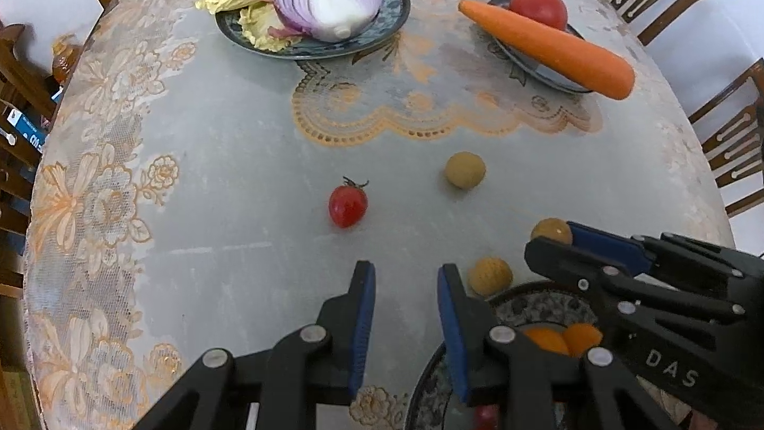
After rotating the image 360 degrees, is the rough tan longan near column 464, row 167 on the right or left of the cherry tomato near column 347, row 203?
right
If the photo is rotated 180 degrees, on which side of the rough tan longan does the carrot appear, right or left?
left
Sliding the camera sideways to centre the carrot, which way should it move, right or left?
right
